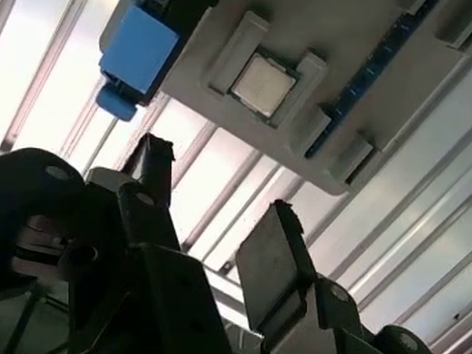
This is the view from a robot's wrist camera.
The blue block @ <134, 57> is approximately 20 millimetres in width.
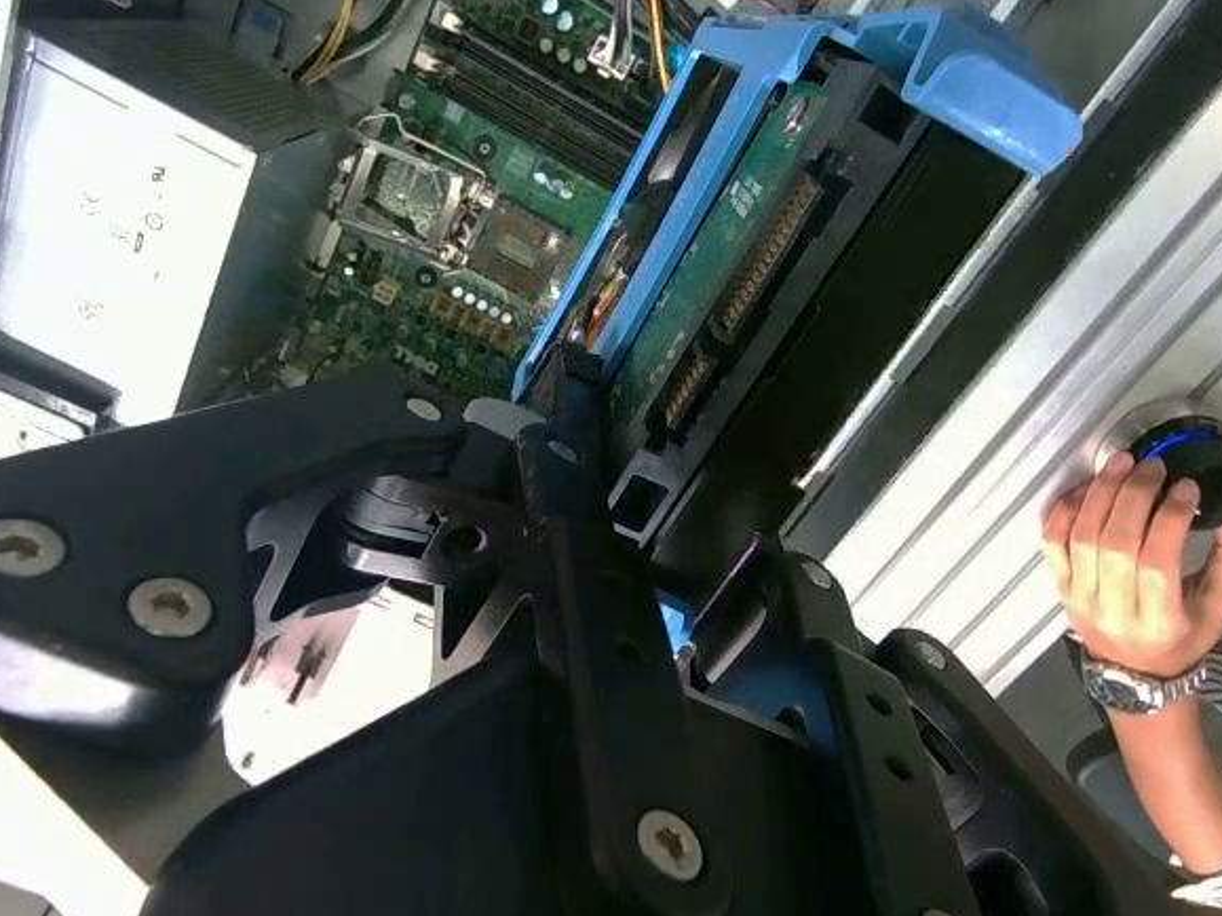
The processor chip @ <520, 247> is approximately 43 millimetres in width.
